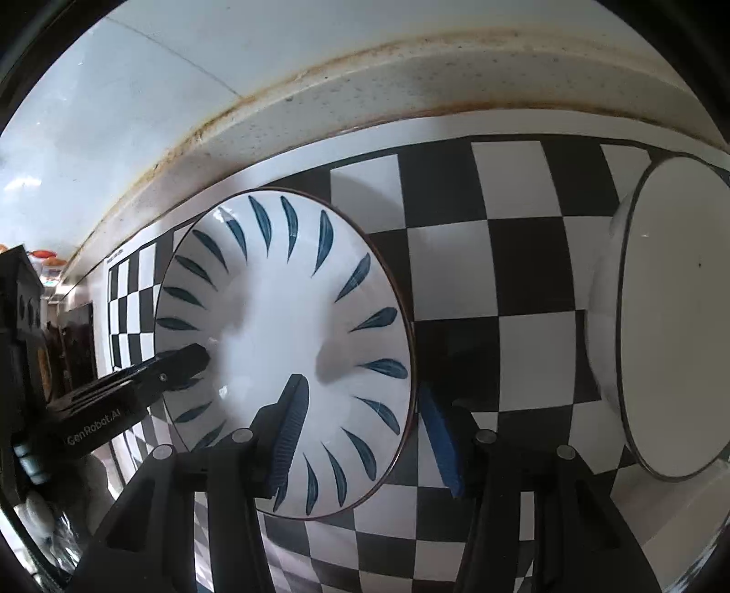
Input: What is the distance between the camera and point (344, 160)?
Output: About 13.3 cm.
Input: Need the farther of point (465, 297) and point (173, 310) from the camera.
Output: Point (173, 310).
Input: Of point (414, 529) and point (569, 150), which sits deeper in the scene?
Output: Point (414, 529).
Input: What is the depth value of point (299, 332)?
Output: About 14.5 cm.
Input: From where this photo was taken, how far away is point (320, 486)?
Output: About 12.6 cm.
